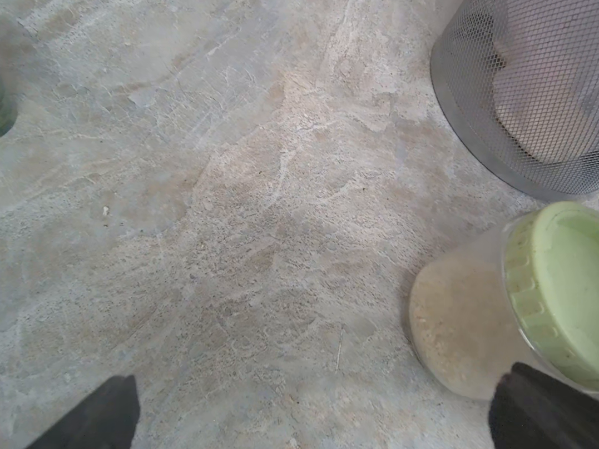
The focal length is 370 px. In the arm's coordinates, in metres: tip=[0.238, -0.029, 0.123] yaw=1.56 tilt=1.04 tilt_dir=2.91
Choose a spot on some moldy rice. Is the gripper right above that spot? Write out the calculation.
Moldy rice: pixel (441, 347)
Going straight down, the gripper lands at: (232, 400)
Gap right in the image ≈ 0.114 m
Gap up in the image ≈ 0.024 m
Image right, in the arm's axes = (cos(yaw), sin(yaw)) = (cos(1.56), sin(1.56)) = (0.011, 1.000)
Image up, in the arm's axes = (-sin(yaw), cos(yaw)) = (-1.000, 0.011)
Move = gap right · image right + gap up · image up = 0.114 · (0.011, 1.000) + 0.024 · (-1.000, 0.011) = (-0.023, 0.114) m
New position = tip + move = (0.238, -0.029) + (-0.023, 0.114) = (0.215, 0.085) m
Distance to move = √((-0.023)² + 0.114²) = 0.116 m
Lined up (within 0.02 m)? 0.116 ≥ 0.02, so no
